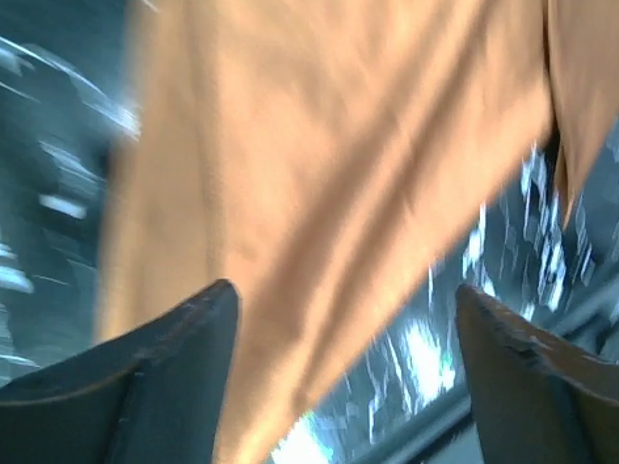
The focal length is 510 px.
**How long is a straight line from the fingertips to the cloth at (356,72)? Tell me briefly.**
Distance from the fingertips to the cloth: 14.0 cm.

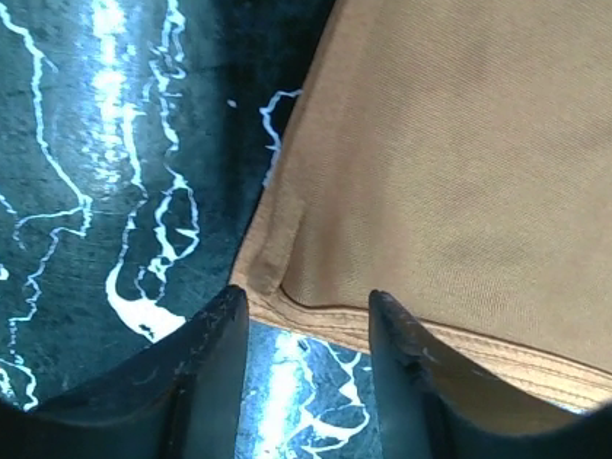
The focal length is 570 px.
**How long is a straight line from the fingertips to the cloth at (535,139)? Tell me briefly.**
Distance from the fingertips to the cloth: 7.4 cm.

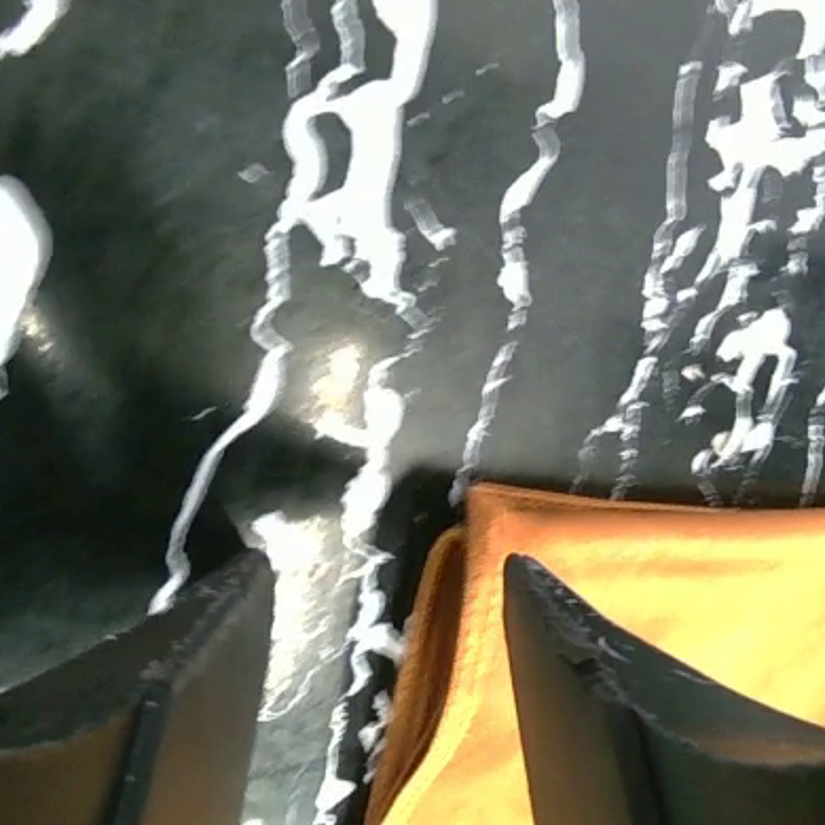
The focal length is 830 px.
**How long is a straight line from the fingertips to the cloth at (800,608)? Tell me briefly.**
Distance from the fingertips to the cloth: 16.9 cm.

